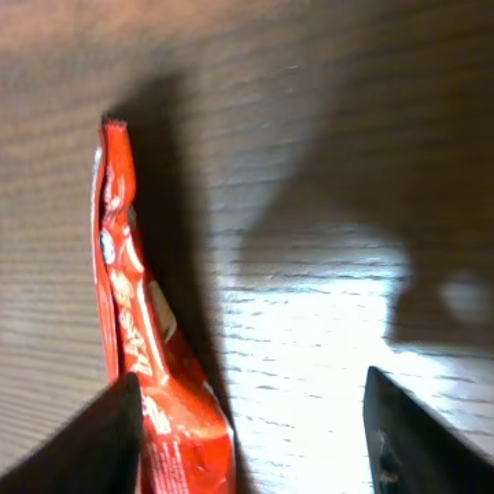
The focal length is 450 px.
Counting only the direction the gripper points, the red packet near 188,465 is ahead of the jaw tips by 2.0 cm.
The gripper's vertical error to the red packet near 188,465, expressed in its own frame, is 4.3 cm down.
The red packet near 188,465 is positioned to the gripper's left.
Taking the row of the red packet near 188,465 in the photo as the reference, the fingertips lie above it.
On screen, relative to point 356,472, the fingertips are higher.
